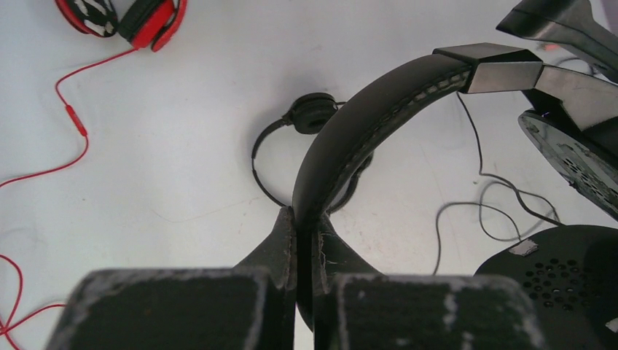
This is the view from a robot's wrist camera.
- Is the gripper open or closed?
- The gripper is closed around the padded black band.
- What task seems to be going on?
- Picking up headphones
- Checking: how far is pixel [567, 141] from my camera right now? (Unit: mm) Reply in plain English.
- Looks like 120mm.
- How much distance separates the camera from pixel [275, 63]? (Unit: mm) Reply in plain English.
- It's roughly 498mm from the lens.
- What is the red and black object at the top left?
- Headphones
- which one is more distant pixel [501, 98] or the headband at pixel [379, 102]
Reply in plain English.
- Pixel [501, 98] is the farther one.
